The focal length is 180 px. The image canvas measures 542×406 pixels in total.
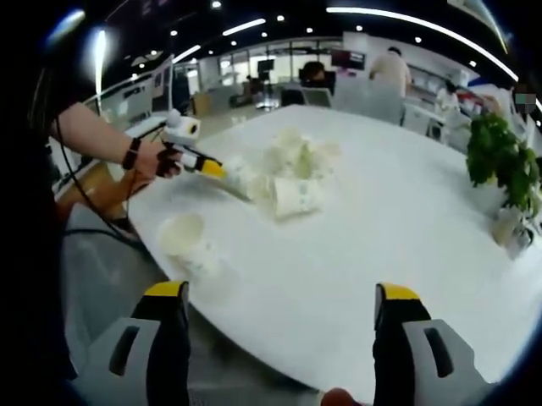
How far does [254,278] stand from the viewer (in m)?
0.24

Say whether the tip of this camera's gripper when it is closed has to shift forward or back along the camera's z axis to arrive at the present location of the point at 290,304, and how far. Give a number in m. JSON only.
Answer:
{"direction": "forward", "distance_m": 0.078}

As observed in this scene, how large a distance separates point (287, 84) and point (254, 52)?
1743 millimetres

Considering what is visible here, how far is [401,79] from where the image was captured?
1436mm

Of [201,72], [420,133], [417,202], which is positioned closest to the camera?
[417,202]

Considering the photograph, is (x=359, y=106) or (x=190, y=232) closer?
(x=190, y=232)

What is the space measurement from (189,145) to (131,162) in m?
0.15

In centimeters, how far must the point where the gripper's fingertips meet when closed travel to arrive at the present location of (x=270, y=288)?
11.4

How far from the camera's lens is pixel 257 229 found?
0.31 metres

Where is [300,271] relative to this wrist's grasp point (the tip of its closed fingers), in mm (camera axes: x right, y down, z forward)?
(19, 37, 114)

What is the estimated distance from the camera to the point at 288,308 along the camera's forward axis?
201 millimetres

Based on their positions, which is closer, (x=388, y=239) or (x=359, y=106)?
(x=388, y=239)

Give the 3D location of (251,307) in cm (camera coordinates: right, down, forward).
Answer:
(-3.5, 13.1, 20.3)

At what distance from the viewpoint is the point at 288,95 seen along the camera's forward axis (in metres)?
3.81

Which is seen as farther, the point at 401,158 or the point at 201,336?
the point at 401,158

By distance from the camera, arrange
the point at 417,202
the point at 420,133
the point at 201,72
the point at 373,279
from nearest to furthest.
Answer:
the point at 373,279 → the point at 417,202 → the point at 420,133 → the point at 201,72

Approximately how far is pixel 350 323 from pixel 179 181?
50.4 cm

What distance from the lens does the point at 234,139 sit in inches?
25.72

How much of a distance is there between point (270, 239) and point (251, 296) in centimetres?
10.0

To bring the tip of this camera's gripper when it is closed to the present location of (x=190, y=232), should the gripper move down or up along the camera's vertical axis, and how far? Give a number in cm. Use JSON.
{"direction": "up", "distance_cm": 2.1}

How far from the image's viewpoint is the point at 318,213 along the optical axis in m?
0.33

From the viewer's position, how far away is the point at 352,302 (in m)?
0.20

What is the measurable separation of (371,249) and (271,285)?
16.7 centimetres

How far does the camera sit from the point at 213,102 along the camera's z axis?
164.55 inches

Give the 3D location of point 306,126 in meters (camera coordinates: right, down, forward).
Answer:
(0.124, -0.352, 0.737)

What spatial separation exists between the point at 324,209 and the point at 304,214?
0.04m

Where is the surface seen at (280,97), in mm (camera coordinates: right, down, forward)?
(43, -2732, 3957)
